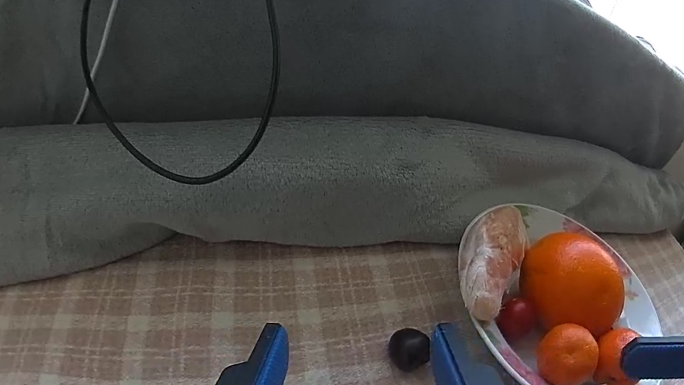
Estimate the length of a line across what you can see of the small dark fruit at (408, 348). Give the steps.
True size ≈ 2.3 cm
Edge pixels: (408, 328), (408, 371)
Size in pixels = 371 - 328 = 43 px
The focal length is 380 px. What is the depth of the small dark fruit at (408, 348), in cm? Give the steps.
Distance = focal length · true size / size in pixels = 380 · 2.3 / 43 = 20.3 cm
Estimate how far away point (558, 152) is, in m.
0.29
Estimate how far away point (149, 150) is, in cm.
17.8
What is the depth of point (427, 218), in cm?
25.0
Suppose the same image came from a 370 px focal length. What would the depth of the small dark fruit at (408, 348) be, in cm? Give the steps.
Distance = focal length · true size / size in pixels = 370 · 2.3 / 43 = 19.8 cm
